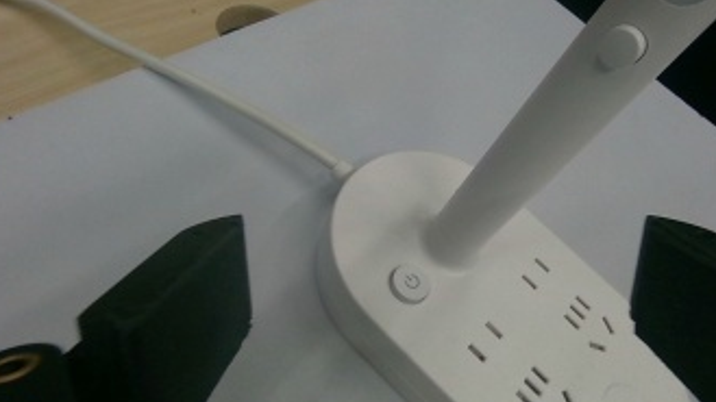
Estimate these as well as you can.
teleop here, will the round button at 410,283 fit between the pads at 0.03 metres open?
yes

